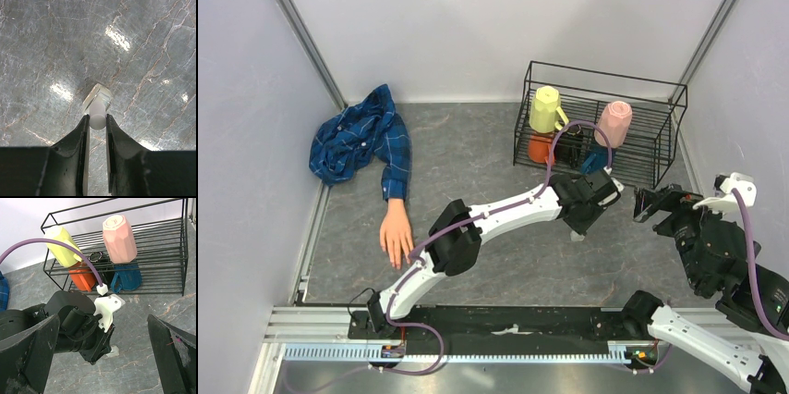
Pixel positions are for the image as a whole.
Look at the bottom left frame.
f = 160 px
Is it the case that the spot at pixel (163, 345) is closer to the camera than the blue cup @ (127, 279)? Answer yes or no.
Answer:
yes
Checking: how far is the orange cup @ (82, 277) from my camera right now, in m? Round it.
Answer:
0.55 m from the camera.
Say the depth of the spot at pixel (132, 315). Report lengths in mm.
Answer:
Approximately 517 mm.
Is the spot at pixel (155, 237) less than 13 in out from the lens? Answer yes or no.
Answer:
no
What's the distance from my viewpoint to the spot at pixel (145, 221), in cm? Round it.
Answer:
Looks like 72 cm.
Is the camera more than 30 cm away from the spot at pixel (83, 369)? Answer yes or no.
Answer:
yes
